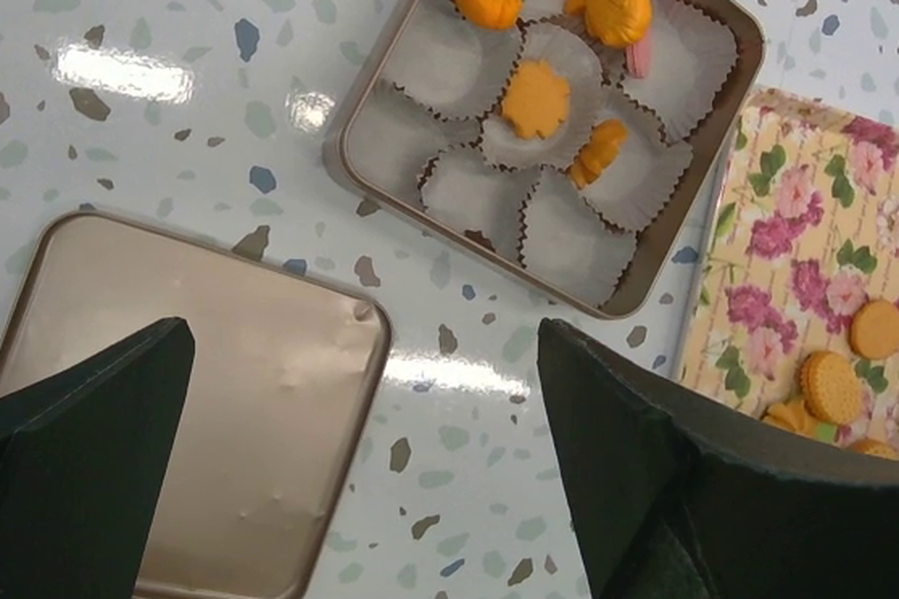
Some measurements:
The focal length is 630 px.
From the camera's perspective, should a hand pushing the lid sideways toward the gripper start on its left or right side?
left
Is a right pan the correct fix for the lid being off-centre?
no
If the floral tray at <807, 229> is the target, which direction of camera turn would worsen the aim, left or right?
left
